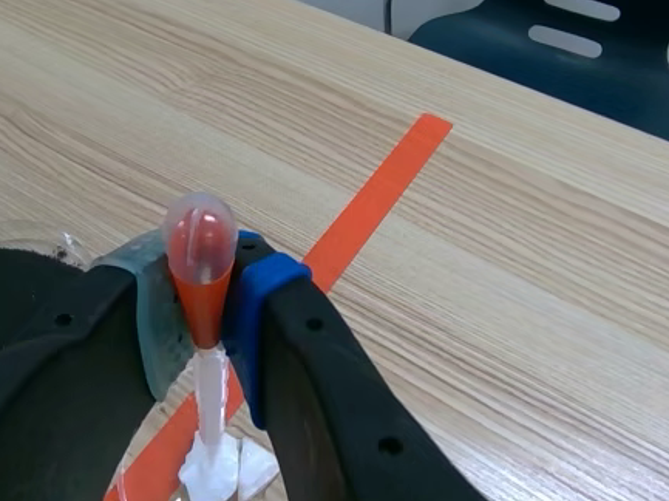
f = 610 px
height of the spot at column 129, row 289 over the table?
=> Approximately 15.7 cm
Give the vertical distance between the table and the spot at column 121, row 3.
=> Approximately 0.0 cm
